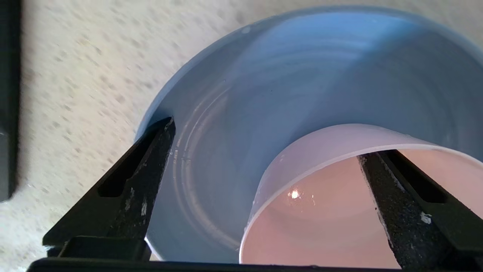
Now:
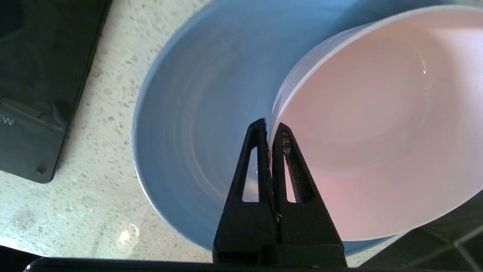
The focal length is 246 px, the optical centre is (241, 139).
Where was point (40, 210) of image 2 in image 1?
[11, 231]
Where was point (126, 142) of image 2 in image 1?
[77, 150]
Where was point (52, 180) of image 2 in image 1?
[14, 198]
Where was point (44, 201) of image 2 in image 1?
[12, 222]
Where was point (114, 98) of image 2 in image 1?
[54, 101]
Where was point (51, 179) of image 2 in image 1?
[10, 196]
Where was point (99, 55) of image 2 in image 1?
[26, 56]
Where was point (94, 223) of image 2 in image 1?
hidden
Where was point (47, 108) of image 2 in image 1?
out of view
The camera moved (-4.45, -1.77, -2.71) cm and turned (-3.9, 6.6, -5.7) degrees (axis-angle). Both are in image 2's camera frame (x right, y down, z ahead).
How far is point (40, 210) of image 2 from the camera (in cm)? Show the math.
In image 1: (11, 231)
Lens distortion: small
With the camera's turn undone = (11, 231) rotated by (3.9, -6.6, 5.7) degrees = (-51, 196)
Parallax in x = -51 - 40 = -91 px
Pixels from centre = -51 - 241 = -292 px
Depth = (focal length * move right - pixels from centre * move ahead) / parallax = (246 * (-4.45) - (-292) * (-2.71)) / (-91) = (-1094.7 - 791.32) / (-91) = -1886.02 / (-91) = 20.7 cm
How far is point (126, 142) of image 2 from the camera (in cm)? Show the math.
In image 1: (77, 150)
Lens distortion: small
With the camera's turn undone = (77, 150) rotated by (3.9, -6.6, 5.7) degrees = (33, 114)
Parallax in x = 33 - 126 = -93 px
Pixels from centre = 33 - 241 = -208 px
Depth = (focal length * move right - pixels from centre * move ahead) / parallax = (246 * (-4.45) - (-208) * (-2.71)) / (-93) = (-1094.7 - 563.68) / (-93) = -1658.38 / (-93) = 17.8 cm
